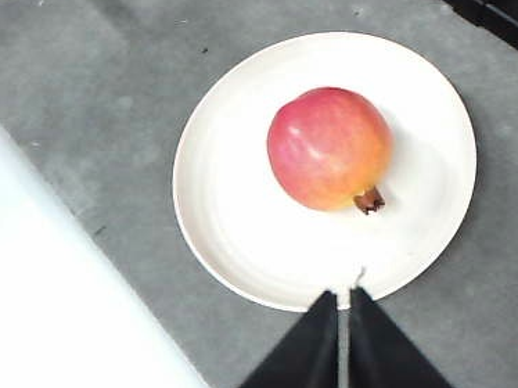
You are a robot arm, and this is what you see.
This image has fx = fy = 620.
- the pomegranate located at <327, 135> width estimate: 7.8cm.
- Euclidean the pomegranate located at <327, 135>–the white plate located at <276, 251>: 9.0cm.
